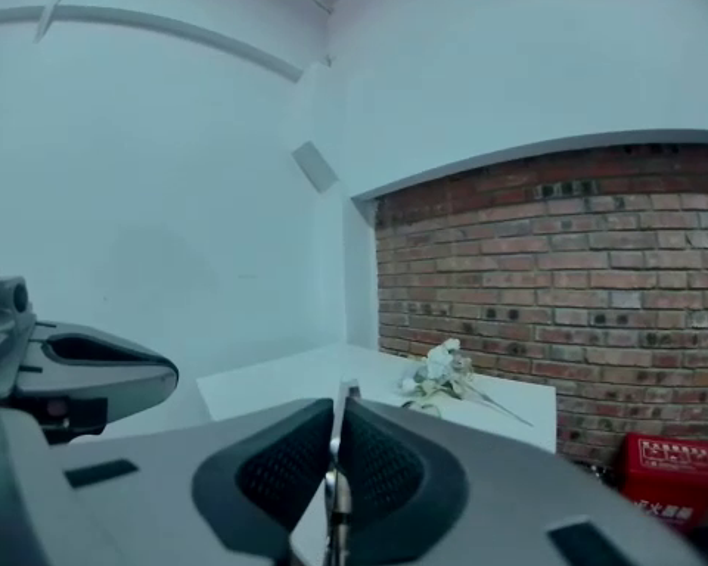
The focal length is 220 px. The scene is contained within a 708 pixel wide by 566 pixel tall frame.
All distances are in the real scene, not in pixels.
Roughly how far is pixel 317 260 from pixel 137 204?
0.746m

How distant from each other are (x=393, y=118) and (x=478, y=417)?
1042 millimetres

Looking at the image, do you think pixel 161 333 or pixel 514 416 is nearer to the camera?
pixel 514 416

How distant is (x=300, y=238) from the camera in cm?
95.6

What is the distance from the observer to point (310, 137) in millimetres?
841

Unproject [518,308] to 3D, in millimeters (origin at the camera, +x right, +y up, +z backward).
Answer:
(570, -85, -685)

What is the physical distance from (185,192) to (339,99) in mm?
896

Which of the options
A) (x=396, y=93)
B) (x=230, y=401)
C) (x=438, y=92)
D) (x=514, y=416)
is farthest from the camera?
(x=396, y=93)

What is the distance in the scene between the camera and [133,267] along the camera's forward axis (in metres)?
0.492

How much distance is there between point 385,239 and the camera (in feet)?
3.453

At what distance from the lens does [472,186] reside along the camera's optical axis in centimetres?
77.5

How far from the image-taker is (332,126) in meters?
0.929

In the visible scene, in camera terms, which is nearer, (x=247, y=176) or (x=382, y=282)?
(x=247, y=176)

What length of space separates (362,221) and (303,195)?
0.996 feet

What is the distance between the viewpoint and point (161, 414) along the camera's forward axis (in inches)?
19.95

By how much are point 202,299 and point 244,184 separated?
470mm

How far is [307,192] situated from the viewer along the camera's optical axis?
0.996m

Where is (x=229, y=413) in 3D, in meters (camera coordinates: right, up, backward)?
(-0.269, -0.288, -0.399)

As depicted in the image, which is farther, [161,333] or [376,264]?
[376,264]

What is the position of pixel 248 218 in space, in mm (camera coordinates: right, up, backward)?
(-403, 252, -785)

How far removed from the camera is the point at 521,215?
2.194 feet

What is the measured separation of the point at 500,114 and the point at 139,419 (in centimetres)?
151.3

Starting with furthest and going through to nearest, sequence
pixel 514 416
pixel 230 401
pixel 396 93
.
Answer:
pixel 396 93, pixel 230 401, pixel 514 416
